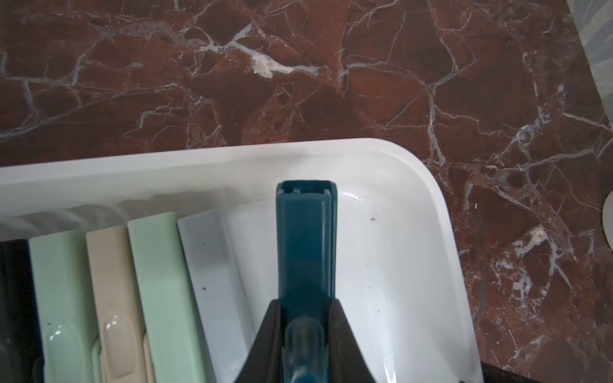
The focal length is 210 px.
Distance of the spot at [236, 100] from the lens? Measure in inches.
~7.7 inches
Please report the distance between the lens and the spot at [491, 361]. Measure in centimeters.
~21.3 centimeters
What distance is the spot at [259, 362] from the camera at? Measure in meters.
~0.063 meters
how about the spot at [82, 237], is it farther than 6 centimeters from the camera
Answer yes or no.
Yes
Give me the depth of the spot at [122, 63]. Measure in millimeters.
~180 millimeters
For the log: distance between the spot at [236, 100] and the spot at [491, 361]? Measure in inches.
~13.5 inches
